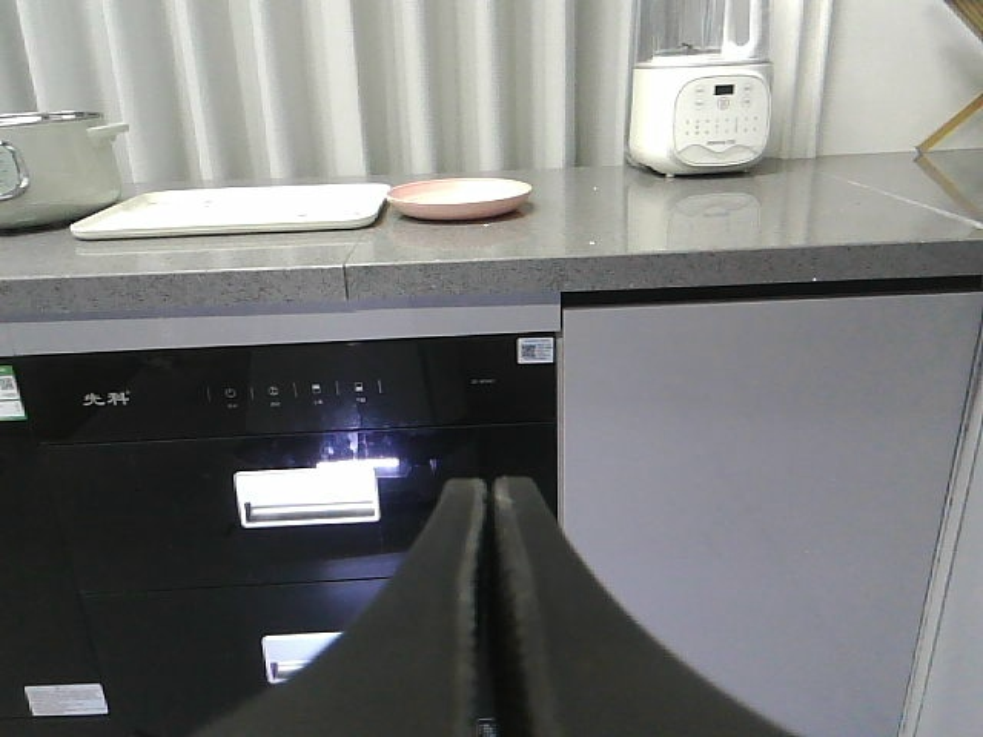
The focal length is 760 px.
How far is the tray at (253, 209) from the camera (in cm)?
97.3
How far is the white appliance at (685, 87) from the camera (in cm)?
116.2
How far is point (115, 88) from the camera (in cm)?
134.1
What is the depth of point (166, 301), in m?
0.79
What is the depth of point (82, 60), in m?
1.34
